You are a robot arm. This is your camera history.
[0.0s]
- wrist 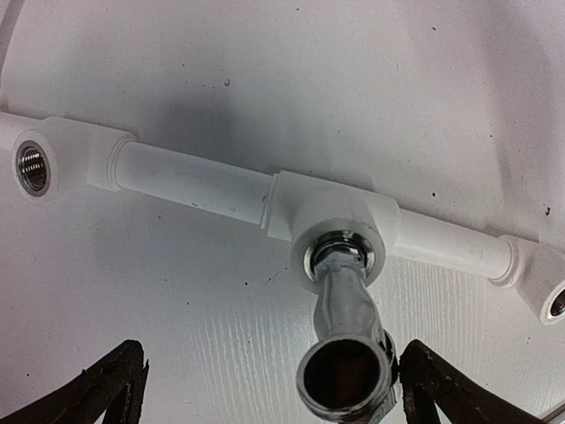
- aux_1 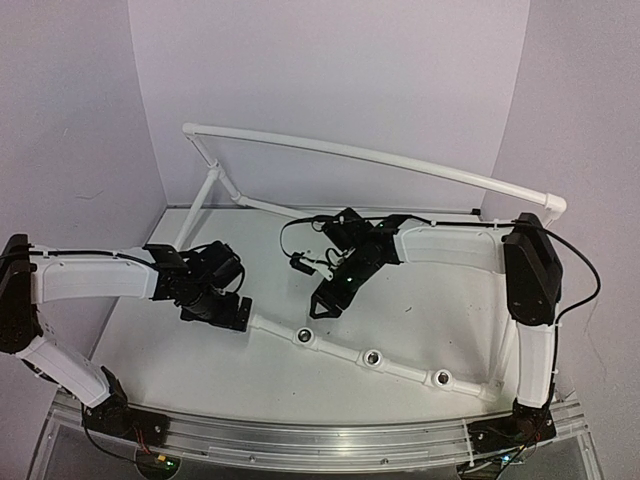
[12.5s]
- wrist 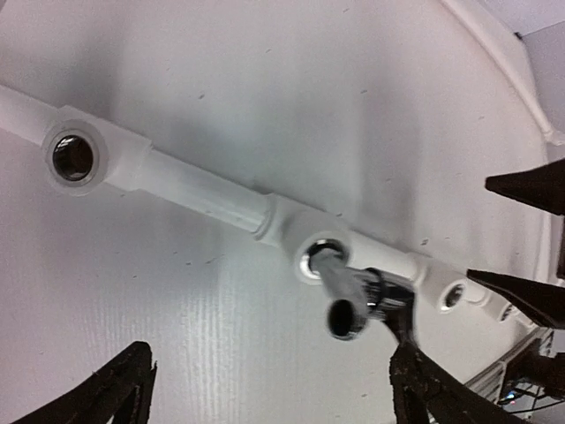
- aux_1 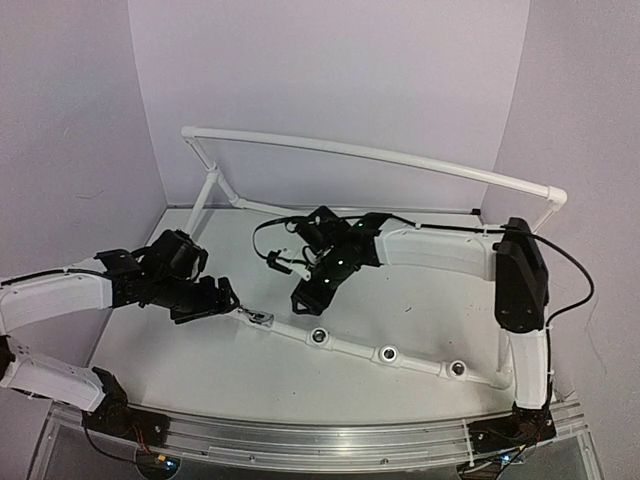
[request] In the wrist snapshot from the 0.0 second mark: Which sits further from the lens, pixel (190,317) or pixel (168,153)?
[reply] pixel (190,317)
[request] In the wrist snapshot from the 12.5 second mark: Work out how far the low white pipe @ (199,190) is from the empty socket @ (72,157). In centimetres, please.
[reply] 7.8 centimetres
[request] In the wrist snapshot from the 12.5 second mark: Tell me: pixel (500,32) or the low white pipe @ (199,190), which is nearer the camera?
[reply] the low white pipe @ (199,190)
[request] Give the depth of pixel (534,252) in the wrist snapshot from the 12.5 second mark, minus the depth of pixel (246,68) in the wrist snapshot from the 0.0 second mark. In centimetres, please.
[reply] 27.4 centimetres
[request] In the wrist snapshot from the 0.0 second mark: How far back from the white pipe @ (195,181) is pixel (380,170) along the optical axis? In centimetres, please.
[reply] 2.7 centimetres
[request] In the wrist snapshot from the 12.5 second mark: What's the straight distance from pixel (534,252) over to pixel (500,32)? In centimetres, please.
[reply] 46.7 centimetres
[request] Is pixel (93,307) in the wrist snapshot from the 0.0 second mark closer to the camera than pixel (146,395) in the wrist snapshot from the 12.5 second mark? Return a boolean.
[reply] false
